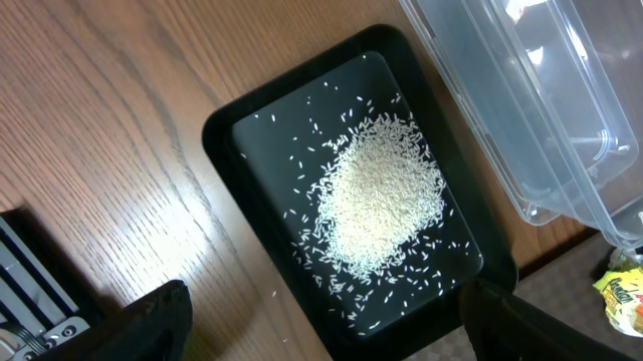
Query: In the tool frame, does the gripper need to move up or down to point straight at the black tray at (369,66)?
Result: Shift up.
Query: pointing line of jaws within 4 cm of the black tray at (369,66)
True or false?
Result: False.
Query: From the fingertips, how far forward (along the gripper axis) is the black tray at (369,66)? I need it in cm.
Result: 24.3 cm more.
